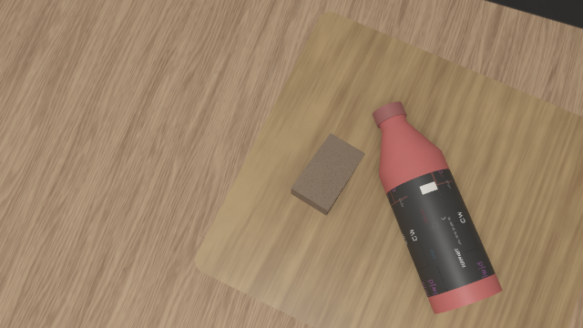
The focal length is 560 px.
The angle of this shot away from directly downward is 15 degrees.
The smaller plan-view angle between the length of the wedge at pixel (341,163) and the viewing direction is 33 degrees.
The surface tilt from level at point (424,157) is 11 degrees.
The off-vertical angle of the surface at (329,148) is 71 degrees.
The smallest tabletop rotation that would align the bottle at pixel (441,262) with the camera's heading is 18 degrees.
